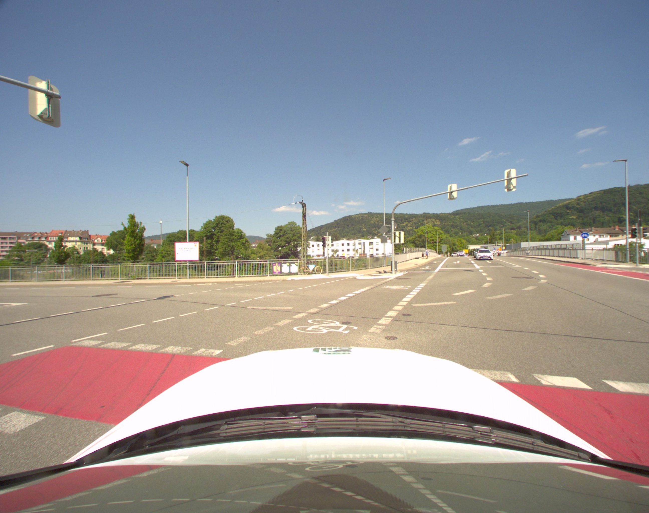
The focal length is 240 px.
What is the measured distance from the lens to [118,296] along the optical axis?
10742 mm

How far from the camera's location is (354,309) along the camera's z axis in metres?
6.79

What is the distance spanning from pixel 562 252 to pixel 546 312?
39810mm

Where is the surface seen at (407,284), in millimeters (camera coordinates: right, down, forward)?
(3804, 1411, 11841)

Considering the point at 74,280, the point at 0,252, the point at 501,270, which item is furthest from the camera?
the point at 0,252

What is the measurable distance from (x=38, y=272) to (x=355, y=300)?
28.0m

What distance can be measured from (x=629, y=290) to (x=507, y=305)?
6399mm

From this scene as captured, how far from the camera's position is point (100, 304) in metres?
8.82

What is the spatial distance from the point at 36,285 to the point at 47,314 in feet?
55.0

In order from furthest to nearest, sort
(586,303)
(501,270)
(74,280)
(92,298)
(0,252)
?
(0,252), (74,280), (501,270), (92,298), (586,303)

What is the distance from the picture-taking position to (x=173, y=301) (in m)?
8.96

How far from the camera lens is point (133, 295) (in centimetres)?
1100

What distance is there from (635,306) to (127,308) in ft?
47.4

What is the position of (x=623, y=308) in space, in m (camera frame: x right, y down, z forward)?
(7.25, 1.31, 5.98)

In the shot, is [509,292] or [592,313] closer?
[592,313]

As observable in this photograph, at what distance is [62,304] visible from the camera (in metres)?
9.01

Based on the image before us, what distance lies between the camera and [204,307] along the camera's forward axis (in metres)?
7.59

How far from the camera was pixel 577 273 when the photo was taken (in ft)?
48.5

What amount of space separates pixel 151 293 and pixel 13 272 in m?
20.5

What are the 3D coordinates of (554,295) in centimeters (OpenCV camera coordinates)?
(743, 131, 798)

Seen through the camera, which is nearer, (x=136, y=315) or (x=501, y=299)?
(x=136, y=315)

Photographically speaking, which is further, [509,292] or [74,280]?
[74,280]

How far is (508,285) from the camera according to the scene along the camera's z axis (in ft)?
34.3
